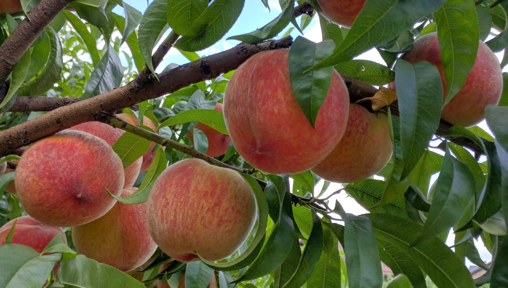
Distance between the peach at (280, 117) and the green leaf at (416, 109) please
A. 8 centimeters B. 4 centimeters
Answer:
A. 8 centimeters
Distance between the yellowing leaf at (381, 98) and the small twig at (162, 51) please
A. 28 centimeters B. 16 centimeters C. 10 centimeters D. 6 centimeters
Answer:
B. 16 centimeters
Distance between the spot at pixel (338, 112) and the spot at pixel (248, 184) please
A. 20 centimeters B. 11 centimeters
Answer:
B. 11 centimeters
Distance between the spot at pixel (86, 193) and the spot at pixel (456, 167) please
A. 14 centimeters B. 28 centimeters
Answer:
B. 28 centimeters
